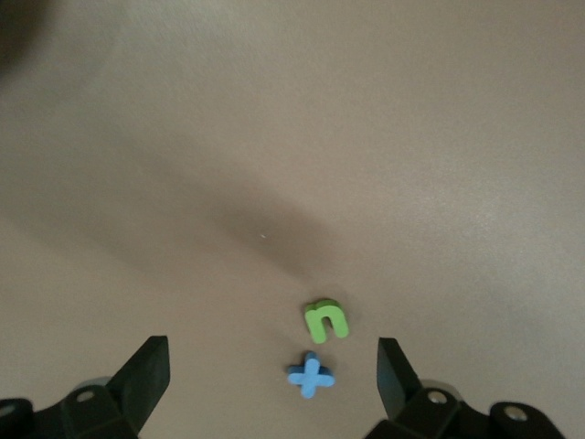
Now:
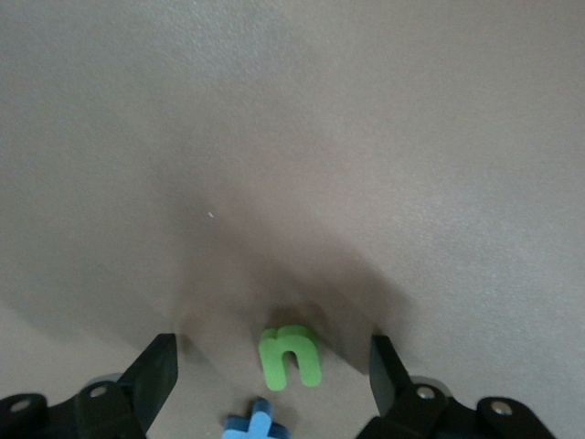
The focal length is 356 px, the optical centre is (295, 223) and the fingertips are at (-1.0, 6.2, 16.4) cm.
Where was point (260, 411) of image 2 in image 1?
[311, 358]
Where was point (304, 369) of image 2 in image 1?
[337, 327]
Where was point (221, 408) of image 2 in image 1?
[284, 360]
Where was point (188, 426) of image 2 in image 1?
[262, 375]
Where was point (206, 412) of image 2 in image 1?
[273, 364]
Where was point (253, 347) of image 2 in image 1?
[301, 316]
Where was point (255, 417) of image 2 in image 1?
[308, 363]
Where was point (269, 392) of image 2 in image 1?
[315, 345]
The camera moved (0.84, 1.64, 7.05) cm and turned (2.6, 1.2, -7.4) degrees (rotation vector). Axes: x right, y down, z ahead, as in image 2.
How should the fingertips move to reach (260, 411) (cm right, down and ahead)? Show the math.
Same point in image 1: (311, 358)
Lens distortion: small
Corrected for the turn = (311, 358) rotated by (-2.6, -1.2, 7.4) degrees = (285, 377)
Parallax in y = 377 - 411 = -34 px
Pixels from centre = 377 - 223 = 154 px
Depth = (focal length * move down - pixels from centre * move ahead) / parallax = (356 * 1.64 - 154 * 7.05) / (-34) = (583.84 - 1085.7) / (-34) = -501.86 / (-34) = 14.8 cm
Right of the camera = (x - centre x) * depth / focal length = (260 - 295) * 14.8 / 356 = -1.5 cm
Down from the camera = (y - centre y) * depth / focal length = (411 - 223) * 14.8 / 356 = 7.8 cm
Offset = (right, down, depth) - fingertips = (-1.5, 7.8, 14.8) - (-1.0, 6.2, 16.4) = (-0.5, 1.6, -1.6) cm
If I closed now, would that point be between the fingertips? maybe
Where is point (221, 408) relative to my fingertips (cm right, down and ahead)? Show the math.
Same point in image 1: (284, 360)
Lens distortion: small
Corrected for the turn = (284, 360) rotated by (-2.6, -1.2, 7.4) degrees = (257, 376)
Parallax in x = 257 - 221 = 36 px
Pixels from centre = 257 - 295 = -38 px
Depth = (focal length * move right - pixels from centre * move ahead) / parallax = (356 * 0.84 - (-38) * 7.05) / 36 = (299.04 - (-267.9)) / 36 = 566.94 / 36 = 15.7 cm
Right of the camera = (x - centre x) * depth / focal length = (221 - 295) * 15.7 / 356 = -3.3 cm
Down from the camera = (y - centre y) * depth / focal length = (408 - 223) * 15.7 / 356 = 8.2 cm
Offset = (right, down, depth) - fingertips = (-3.3, 8.2, 15.7) - (-1.0, 6.2, 16.4) = (-2.3, 2.0, -0.7) cm
If I closed now, would that point be between the fingertips? no
